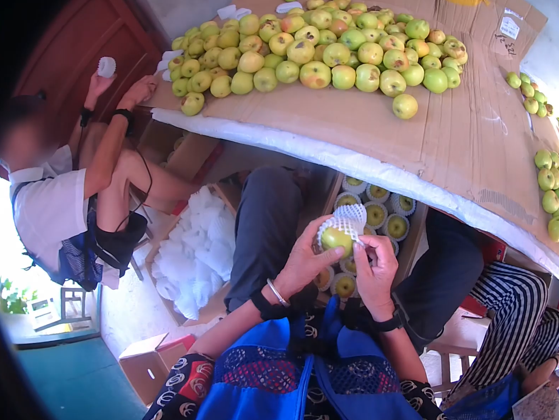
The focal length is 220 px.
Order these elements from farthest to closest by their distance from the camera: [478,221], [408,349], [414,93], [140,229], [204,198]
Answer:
1. [140,229]
2. [204,198]
3. [414,93]
4. [478,221]
5. [408,349]

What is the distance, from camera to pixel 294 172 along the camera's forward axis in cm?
79.3

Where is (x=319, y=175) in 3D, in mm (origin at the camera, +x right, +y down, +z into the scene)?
(147, -129, 802)

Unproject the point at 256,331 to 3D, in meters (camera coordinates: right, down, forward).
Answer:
(-0.041, 0.178, 0.289)

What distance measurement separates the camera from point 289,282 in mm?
319

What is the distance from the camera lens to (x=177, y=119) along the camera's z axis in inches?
21.31

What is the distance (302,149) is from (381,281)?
0.29m

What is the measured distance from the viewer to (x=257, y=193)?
37.2 cm

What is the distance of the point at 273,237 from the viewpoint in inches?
14.52

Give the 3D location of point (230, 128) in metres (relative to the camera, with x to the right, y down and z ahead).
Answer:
(-0.123, -0.191, 0.486)

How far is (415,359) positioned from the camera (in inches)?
9.96

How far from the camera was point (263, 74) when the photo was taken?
1.472ft

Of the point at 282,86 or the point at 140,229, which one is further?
the point at 140,229

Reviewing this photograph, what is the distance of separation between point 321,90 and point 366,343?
0.52 metres

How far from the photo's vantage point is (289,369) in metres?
0.21

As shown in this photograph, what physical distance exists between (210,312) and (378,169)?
583 mm

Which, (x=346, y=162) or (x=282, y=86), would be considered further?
(x=282, y=86)

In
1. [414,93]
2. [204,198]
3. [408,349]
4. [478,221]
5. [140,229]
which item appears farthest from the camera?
[140,229]

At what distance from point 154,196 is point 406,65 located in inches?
33.71

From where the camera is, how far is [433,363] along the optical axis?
0.57 m

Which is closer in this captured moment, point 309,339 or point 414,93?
point 309,339

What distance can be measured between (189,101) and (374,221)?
24.62 inches

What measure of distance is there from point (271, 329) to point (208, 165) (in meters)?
0.82
